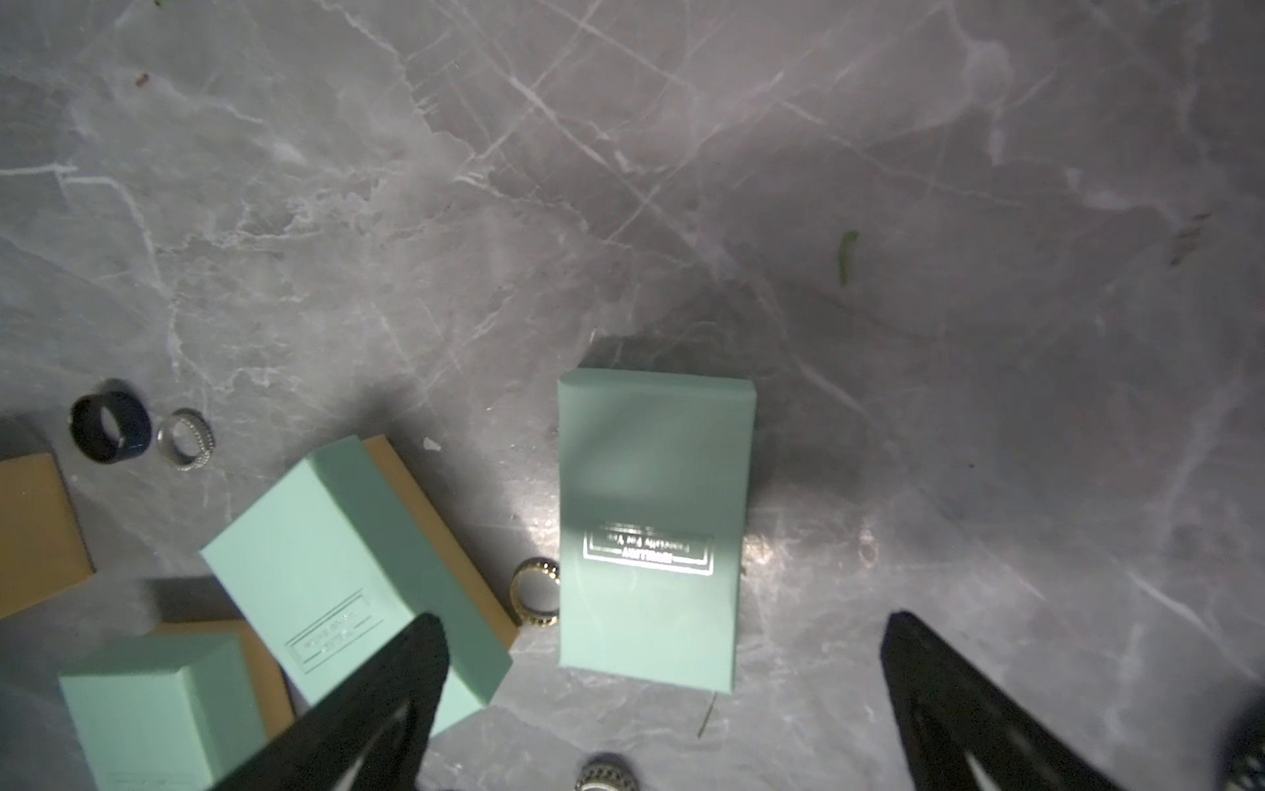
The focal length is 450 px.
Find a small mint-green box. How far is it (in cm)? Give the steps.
Location: (327, 564)
Endpoints: (280, 663), (436, 552)
Span in the image = sqrt((436 - 280)^2 + (663 - 552)^2) = 191 px
True span ≈ 5.3 cm
Depth = focal length * true span / span in the image = 450 * 5.3 / 191 = 12.5 cm
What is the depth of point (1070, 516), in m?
0.116
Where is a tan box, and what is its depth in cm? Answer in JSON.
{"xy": [270, 712], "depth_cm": 16.0}
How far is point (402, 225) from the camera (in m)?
0.133
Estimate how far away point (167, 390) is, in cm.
15.7
